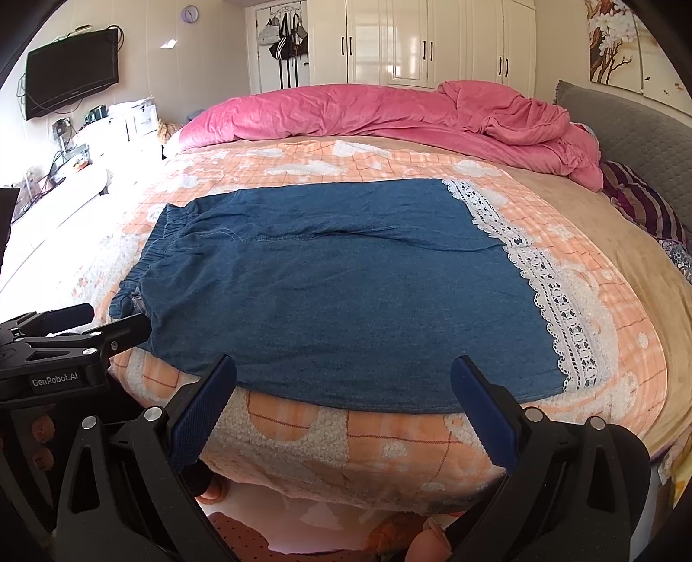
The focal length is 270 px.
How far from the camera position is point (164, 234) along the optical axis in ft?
1.01

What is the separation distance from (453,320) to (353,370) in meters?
0.09

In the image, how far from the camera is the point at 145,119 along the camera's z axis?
3.521ft

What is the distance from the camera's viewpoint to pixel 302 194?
385 mm

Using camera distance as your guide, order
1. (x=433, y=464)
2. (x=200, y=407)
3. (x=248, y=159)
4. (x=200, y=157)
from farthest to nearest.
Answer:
(x=200, y=157), (x=248, y=159), (x=433, y=464), (x=200, y=407)

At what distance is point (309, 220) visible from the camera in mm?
311

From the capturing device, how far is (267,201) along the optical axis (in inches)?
14.39

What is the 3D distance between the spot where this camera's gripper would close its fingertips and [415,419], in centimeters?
8.2

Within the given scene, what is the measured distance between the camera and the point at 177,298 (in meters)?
0.21

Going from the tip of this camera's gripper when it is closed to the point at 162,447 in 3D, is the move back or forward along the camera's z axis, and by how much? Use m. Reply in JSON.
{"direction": "back", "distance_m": 0.081}

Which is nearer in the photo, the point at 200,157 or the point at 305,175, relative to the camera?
the point at 305,175

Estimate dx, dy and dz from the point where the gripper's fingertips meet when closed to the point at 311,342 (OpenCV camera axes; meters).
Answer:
(-0.026, 0.007, 0.067)

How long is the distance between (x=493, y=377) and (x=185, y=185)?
2.082 ft

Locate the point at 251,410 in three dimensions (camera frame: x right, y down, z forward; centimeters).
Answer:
(-7.0, 9.5, 17.6)

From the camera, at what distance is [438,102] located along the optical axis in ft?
2.43

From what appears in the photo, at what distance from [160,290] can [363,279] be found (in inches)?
7.89

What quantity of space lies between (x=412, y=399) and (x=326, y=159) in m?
0.54

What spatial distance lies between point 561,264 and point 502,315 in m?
0.17

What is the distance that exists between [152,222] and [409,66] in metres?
2.70

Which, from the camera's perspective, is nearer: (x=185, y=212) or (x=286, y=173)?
(x=185, y=212)

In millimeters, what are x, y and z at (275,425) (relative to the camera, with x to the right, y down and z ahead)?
(-50, 103, 171)

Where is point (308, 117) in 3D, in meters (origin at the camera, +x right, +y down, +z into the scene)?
(-0.122, -0.581, 0.786)

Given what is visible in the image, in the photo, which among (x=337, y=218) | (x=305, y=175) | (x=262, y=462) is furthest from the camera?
(x=305, y=175)

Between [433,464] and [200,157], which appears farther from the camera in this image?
[200,157]

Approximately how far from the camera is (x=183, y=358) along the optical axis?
7.13 inches

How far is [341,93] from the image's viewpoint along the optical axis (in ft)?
2.53

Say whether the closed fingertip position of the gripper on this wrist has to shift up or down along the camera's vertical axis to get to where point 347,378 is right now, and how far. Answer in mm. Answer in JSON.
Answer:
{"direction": "down", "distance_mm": 28}
